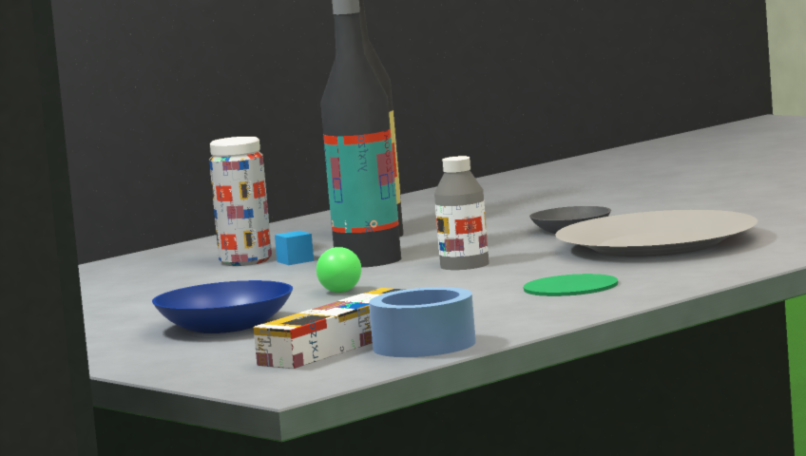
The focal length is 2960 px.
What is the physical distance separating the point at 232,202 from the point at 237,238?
0.04 m

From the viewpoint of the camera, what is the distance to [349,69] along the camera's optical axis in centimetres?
330.4

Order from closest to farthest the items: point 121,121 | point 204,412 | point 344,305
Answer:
point 204,412 → point 344,305 → point 121,121

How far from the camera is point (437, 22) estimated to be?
152.03 inches

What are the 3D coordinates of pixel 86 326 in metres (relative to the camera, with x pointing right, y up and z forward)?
(-0.334, -0.104, 3.114)

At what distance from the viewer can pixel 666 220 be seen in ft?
11.12

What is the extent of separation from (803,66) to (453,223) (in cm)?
403.8

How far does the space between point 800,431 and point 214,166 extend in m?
1.84

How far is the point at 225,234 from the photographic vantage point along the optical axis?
3.40 meters

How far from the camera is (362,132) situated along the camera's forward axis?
3.30 m

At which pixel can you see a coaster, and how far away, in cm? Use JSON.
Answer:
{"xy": [570, 285], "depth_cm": 309.1}

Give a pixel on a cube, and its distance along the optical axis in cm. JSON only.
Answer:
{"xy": [294, 247], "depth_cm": 338.0}

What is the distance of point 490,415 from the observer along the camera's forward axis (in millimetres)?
3973

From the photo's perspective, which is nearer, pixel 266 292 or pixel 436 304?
pixel 436 304

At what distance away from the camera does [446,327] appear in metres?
2.82

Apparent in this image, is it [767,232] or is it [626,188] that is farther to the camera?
[626,188]

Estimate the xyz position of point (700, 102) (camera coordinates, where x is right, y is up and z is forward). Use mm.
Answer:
(423, 179, 4207)

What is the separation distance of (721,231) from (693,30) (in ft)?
3.01

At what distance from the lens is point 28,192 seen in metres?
2.47
